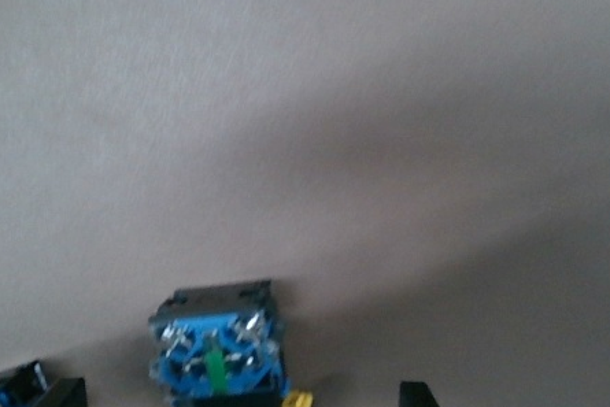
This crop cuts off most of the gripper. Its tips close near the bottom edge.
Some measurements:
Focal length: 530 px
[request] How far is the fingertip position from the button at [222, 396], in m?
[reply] 0.016
